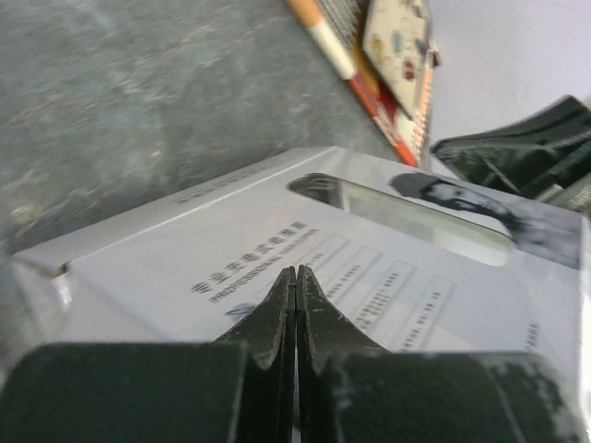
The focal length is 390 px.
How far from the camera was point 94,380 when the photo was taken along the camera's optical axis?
0.03m

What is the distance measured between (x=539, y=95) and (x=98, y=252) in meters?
0.82

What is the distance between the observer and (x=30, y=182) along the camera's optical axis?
0.22 metres

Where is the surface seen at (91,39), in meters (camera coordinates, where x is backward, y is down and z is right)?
(-0.238, -0.112, -0.125)

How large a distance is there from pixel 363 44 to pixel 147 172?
34.4cm

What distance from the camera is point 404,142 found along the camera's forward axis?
0.66 meters

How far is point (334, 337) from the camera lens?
81 mm

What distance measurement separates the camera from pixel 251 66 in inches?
13.93

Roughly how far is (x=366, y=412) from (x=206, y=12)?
0.34 metres

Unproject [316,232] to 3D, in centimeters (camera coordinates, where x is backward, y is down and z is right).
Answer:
(-22.5, 0.6, 1.2)

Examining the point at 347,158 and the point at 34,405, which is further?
the point at 347,158

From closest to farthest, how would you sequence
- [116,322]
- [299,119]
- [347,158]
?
[116,322] < [347,158] < [299,119]

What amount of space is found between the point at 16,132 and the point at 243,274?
14.8 centimetres

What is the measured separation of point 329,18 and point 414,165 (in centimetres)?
33.6

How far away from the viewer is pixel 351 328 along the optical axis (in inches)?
3.42

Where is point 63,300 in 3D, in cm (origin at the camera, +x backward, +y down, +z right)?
(-17.4, 3.6, -10.5)

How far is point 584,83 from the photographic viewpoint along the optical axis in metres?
0.69

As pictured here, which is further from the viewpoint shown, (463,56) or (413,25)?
(463,56)

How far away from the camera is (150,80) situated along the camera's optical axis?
0.27 metres

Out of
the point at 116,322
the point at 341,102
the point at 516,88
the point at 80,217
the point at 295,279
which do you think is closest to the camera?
the point at 295,279

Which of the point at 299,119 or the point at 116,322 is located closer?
the point at 116,322

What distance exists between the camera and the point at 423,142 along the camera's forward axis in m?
0.76

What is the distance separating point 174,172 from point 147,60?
0.08 metres
